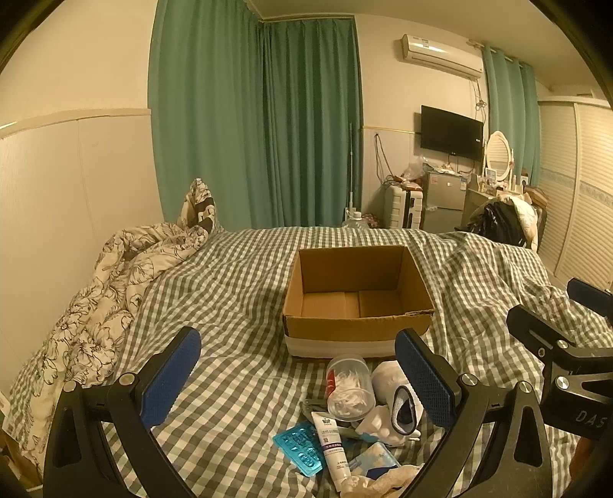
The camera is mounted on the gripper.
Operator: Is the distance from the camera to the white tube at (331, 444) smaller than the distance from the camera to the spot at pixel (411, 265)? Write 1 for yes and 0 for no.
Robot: 1
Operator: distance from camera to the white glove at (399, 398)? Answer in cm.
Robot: approx. 21.1 cm
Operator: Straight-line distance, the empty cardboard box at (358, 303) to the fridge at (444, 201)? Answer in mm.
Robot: approx. 1788 mm
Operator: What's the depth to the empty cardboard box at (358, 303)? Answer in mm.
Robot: approx. 467 mm
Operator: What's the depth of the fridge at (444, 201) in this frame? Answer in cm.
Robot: approx. 169.8 cm
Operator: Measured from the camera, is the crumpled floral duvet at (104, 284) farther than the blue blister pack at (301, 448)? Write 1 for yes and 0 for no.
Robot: 1
